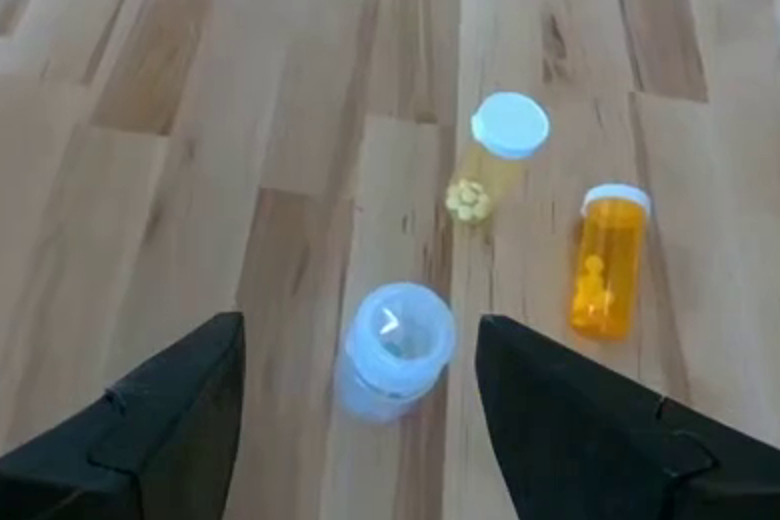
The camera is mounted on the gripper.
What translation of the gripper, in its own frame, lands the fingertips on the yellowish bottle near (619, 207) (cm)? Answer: right by 11.8 cm, then down by 2.7 cm, then forward by 16.4 cm
